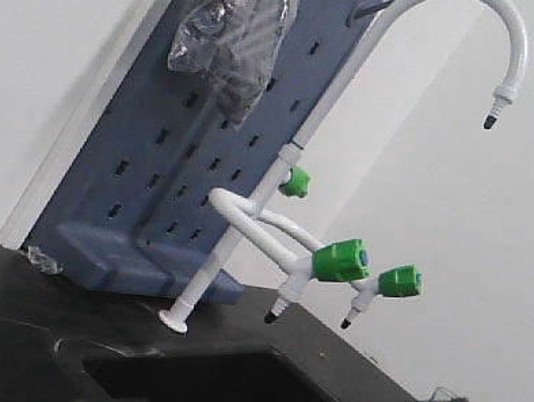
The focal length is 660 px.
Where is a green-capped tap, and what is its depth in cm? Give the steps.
Pixel: (342, 262)
Edge pixels: (312, 266), (366, 257)
Apparent size = sqrt((366 - 312)^2 + (266 - 257)^2) = 55 px
Actual size: about 5.6 cm
Distance = focal length * actual size / apparent size = 660 * 5.6 / 55 = 67.2 cm
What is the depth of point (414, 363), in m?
1.41
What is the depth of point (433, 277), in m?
1.41
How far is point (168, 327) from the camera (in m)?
0.86
